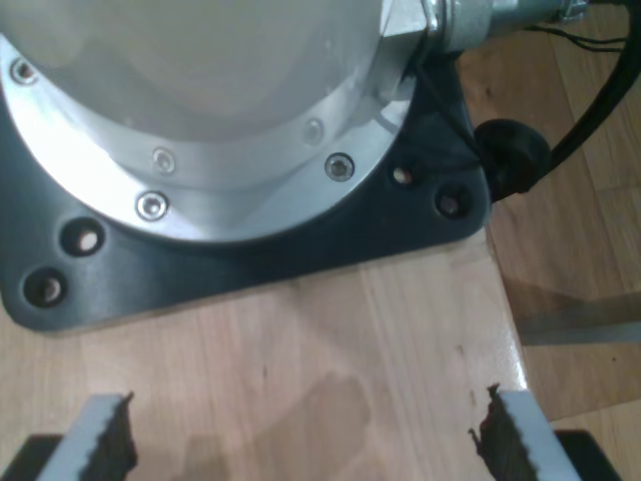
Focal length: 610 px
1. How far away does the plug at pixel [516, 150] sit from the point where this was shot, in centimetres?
19.2 cm.
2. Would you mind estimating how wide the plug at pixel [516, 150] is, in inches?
0.8 in.
